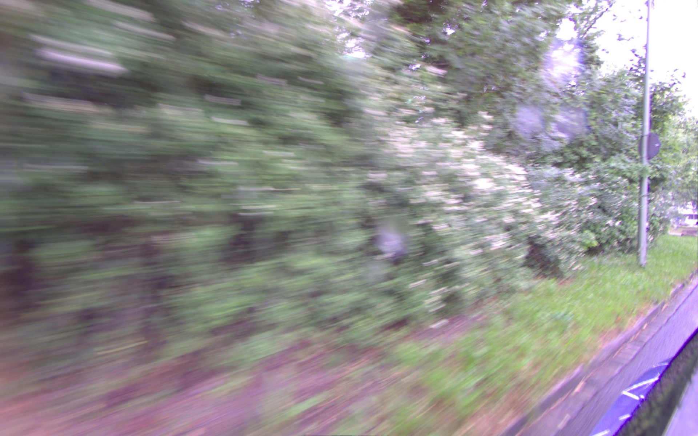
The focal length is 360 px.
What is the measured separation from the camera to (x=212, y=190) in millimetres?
2174

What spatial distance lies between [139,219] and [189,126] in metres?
0.59

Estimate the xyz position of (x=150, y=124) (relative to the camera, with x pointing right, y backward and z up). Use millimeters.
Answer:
(-1099, -2043, 489)

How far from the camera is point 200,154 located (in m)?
2.25

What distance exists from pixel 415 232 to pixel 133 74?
2.49 m

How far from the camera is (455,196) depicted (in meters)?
4.19

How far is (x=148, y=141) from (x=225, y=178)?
49 cm

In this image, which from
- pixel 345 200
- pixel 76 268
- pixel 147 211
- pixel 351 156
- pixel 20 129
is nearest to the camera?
pixel 20 129

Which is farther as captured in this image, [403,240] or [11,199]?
[403,240]

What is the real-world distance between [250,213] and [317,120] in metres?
0.98

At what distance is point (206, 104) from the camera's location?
254 cm

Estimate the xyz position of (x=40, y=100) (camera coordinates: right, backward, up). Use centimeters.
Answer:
(-152, -181, 55)

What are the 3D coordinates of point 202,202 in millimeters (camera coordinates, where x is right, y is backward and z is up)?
(-839, -2138, 64)

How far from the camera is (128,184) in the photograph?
7.78 feet

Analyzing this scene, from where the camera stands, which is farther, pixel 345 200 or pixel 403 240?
pixel 403 240

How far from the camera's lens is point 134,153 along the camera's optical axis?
6.95ft

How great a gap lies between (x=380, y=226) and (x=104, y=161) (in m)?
2.47

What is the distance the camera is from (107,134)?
5.75ft

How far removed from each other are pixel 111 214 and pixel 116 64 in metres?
0.78

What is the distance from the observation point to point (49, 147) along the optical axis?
180 centimetres

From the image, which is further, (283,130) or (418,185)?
(418,185)

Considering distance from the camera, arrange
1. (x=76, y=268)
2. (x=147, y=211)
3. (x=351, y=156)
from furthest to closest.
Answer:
(x=351, y=156), (x=76, y=268), (x=147, y=211)

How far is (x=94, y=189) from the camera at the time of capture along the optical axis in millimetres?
1977
